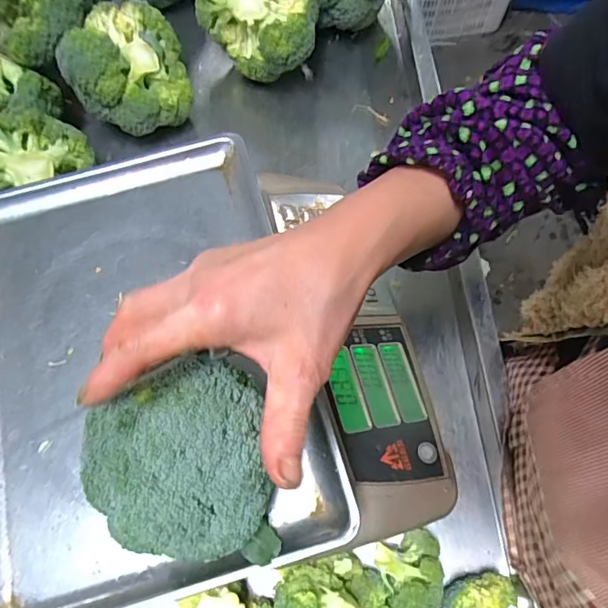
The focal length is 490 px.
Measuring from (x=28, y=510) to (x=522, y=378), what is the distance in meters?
0.373

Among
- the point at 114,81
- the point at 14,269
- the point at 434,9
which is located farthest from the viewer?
the point at 434,9

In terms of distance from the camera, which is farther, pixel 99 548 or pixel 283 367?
pixel 99 548

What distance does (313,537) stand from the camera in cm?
29.1

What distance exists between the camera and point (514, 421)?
0.366 metres

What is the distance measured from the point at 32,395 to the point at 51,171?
230mm

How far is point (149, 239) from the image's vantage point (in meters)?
0.407

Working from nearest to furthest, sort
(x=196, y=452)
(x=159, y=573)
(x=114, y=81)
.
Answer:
(x=196, y=452), (x=159, y=573), (x=114, y=81)

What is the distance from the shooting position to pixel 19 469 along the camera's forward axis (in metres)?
0.335

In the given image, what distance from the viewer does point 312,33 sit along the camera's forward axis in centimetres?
54.7

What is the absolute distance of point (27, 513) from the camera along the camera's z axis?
0.323m

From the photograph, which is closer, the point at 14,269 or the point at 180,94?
the point at 14,269

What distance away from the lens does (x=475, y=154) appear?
248mm

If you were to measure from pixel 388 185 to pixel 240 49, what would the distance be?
0.440 m

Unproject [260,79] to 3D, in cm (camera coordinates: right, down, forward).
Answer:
(-5.0, -26.0, 59.6)

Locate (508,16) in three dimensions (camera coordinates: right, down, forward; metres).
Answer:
(0.668, -0.929, 1.640)

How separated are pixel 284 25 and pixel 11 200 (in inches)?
12.68

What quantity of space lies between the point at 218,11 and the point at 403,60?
222 mm

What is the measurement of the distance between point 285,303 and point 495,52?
172.1cm

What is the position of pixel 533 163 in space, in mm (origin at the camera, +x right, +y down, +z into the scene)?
(125, -76, 268)

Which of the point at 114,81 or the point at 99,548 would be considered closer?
the point at 99,548

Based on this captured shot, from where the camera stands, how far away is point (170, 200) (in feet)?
1.370

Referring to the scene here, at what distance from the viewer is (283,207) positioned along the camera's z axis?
0.455 m
